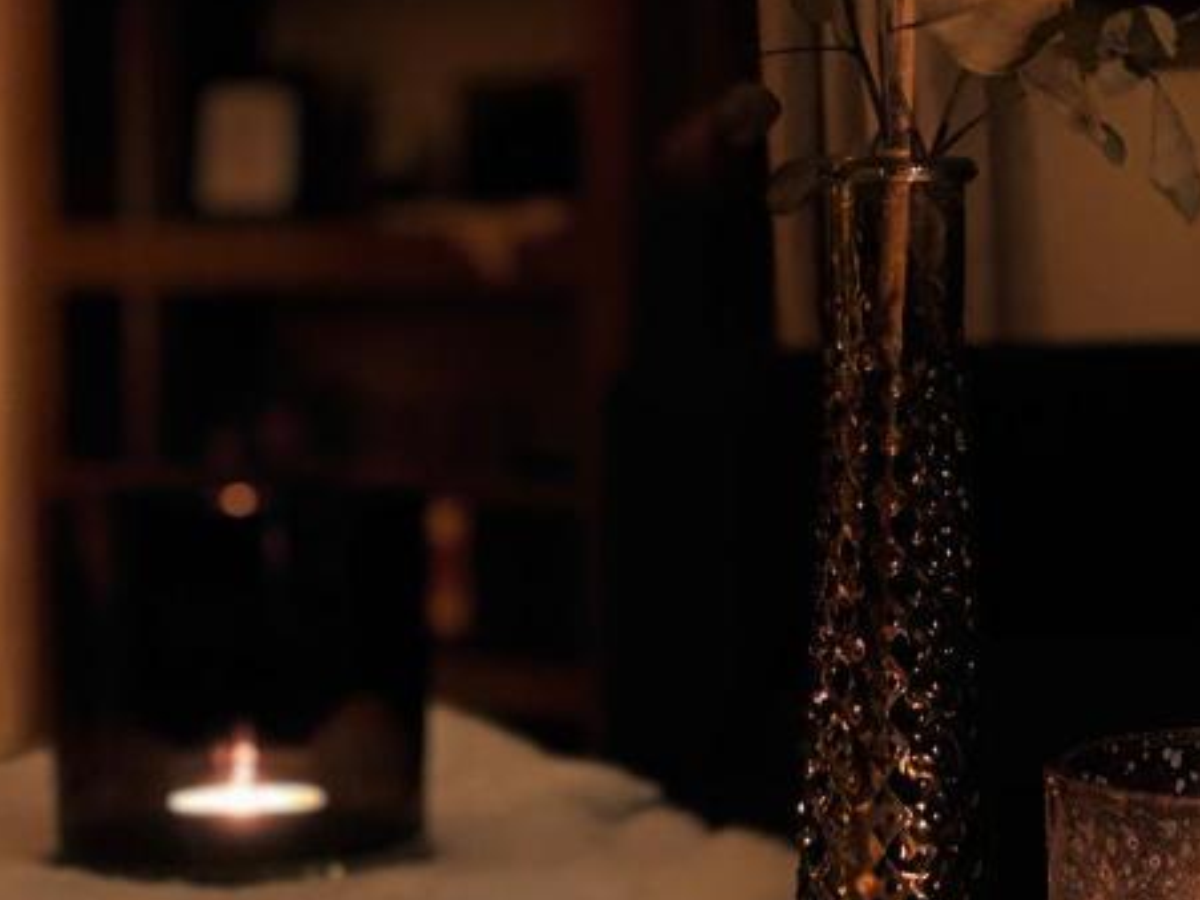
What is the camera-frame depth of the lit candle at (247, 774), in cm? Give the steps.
Edge pixels: (166, 802), (325, 790)
True size across the line of sight ≈ 6.0 cm
Size in pixels = sqrt((325 - 166)^2 + (802 - 790)^2) = 159 px
Focal length ≈ 3120 px
Depth = focal length * true size / size in pixels = 3120 * 6.0 / 159 = 117.7 cm
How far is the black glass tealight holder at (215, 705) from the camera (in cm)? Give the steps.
Edge pixels: (238, 478), (238, 881)
True size across the line of sight ≈ 15.1 cm
Size in pixels = 881 - 478 = 403 px
Depth = focal length * true size / size in pixels = 3120 * 15.1 / 403 = 116.9 cm
